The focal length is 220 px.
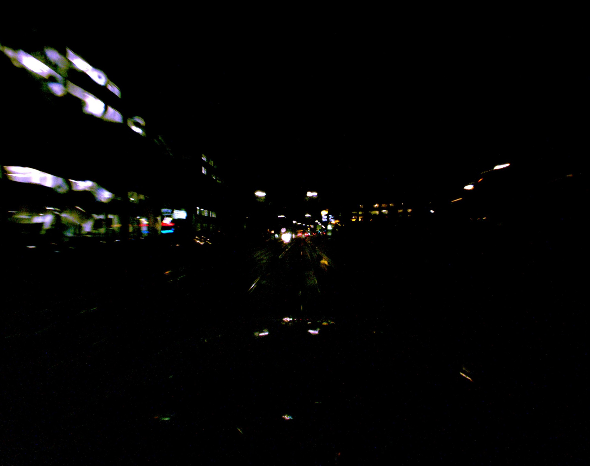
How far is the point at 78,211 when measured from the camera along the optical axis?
69.7 ft

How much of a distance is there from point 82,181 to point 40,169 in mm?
3427

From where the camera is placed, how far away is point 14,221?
1655 centimetres

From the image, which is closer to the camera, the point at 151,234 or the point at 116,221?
the point at 116,221

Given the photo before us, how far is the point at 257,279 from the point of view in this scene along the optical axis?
302 inches

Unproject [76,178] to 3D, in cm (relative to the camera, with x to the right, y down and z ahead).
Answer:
(-2135, -500, 2113)

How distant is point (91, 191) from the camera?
26.5 meters

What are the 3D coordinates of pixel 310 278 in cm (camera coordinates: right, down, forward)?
(40, 158, 761)

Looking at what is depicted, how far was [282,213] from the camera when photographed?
117 feet

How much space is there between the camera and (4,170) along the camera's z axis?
53.7ft

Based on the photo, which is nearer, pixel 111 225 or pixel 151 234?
pixel 111 225

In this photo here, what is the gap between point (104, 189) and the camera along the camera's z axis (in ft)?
79.9

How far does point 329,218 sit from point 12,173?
195ft

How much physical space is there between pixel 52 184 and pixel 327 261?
2647 cm

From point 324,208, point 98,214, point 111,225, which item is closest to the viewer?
point 98,214

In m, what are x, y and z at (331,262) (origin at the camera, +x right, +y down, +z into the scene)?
(1.73, 1.60, 11.73)

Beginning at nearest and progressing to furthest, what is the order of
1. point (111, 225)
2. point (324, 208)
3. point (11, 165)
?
1. point (11, 165)
2. point (111, 225)
3. point (324, 208)

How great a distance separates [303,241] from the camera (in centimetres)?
5324

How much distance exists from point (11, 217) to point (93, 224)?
640 centimetres

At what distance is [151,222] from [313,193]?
2419 centimetres

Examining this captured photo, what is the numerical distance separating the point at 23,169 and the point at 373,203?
33848 millimetres

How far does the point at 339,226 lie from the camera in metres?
41.7

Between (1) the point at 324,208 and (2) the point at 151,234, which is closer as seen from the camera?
(2) the point at 151,234
